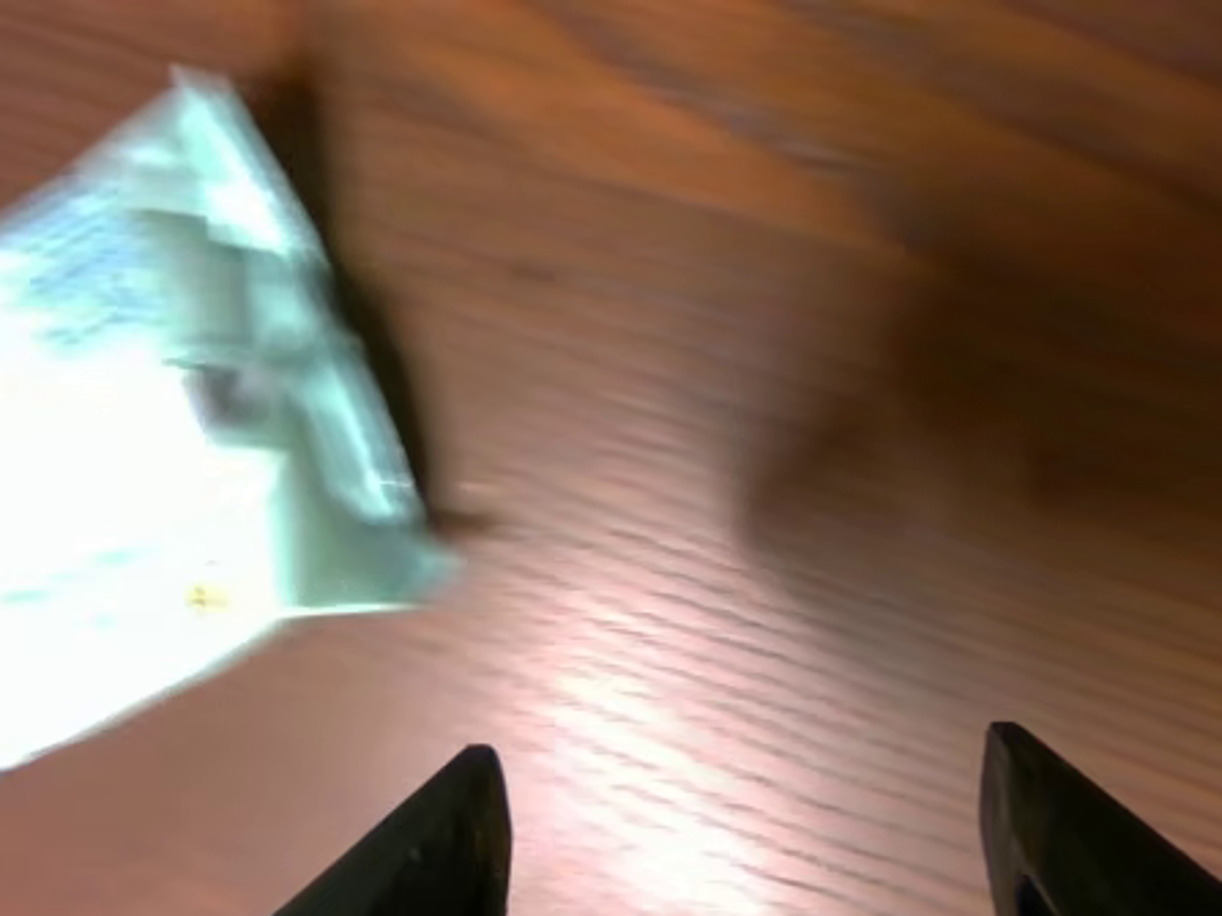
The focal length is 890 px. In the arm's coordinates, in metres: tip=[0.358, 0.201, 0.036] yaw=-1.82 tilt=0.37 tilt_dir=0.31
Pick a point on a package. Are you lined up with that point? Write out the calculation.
Package: at (138, 496)
Spot straight below the gripper: (781, 677)
Offset right in the image ~ -0.090 m
Offset up in the image ~ 0.030 m
Image right, in the arm's axes = (cos(yaw), sin(yaw)) = (cos(-1.82), sin(-1.82)) = (-0.247, -0.969)
Image up, in the arm's axes = (-sin(yaw), cos(yaw)) = (0.969, -0.247)
Move = offset right * image right + offset up * image up = -0.090 * (-0.247, -0.969) + 0.030 * (0.969, -0.247) = (0.051, 0.080) m
Goal = tip + move = (0.358, 0.201) + (0.051, 0.080) = (0.409, 0.281) m
Distance to move = sqrt(0.051**2 + 0.080**2) = 0.095 m
Lined up (within 0.02 m)? 0.095 >= 0.02, so no
